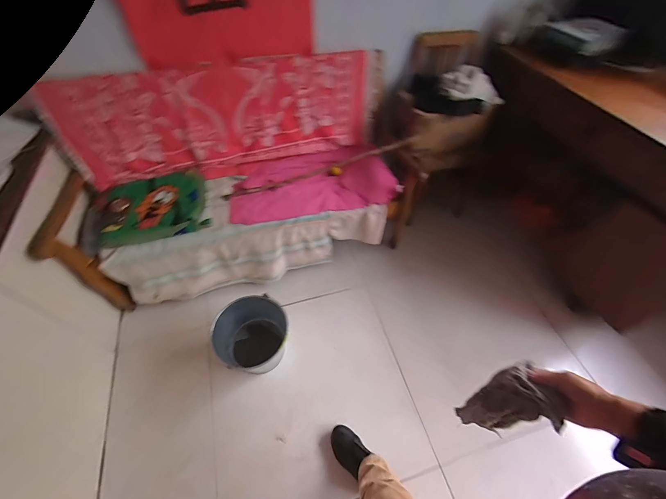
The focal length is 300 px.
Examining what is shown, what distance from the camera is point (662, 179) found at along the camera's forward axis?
3.153 feet

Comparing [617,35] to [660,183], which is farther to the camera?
[617,35]

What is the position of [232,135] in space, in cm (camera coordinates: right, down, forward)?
(-46.6, -53.2, 137.4)

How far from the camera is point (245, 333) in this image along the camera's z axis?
1.26 m

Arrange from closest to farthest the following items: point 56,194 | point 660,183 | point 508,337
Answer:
point 660,183 < point 56,194 < point 508,337

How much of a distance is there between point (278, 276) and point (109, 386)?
2.584 feet

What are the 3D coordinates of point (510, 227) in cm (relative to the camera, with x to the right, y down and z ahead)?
(105.2, -13.0, 175.1)

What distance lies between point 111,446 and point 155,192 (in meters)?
1.01

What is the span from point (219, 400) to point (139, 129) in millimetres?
1189

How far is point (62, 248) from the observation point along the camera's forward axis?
110.1 centimetres

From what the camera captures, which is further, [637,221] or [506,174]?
[506,174]

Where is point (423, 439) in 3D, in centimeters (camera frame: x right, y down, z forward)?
(35.1, 74.0, 114.9)

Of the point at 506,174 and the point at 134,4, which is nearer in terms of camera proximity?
the point at 134,4

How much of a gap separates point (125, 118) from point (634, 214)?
7.048 ft

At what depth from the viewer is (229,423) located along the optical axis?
1.15 meters

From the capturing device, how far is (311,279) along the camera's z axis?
1524mm

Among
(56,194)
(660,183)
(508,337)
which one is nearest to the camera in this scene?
(660,183)

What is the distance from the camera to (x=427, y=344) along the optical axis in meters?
1.49

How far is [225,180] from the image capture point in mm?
1380

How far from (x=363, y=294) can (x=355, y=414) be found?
56.8 centimetres

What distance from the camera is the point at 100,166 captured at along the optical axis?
1.30 m

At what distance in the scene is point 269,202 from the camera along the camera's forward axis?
1.34 meters

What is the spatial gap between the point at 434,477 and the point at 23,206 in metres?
1.75
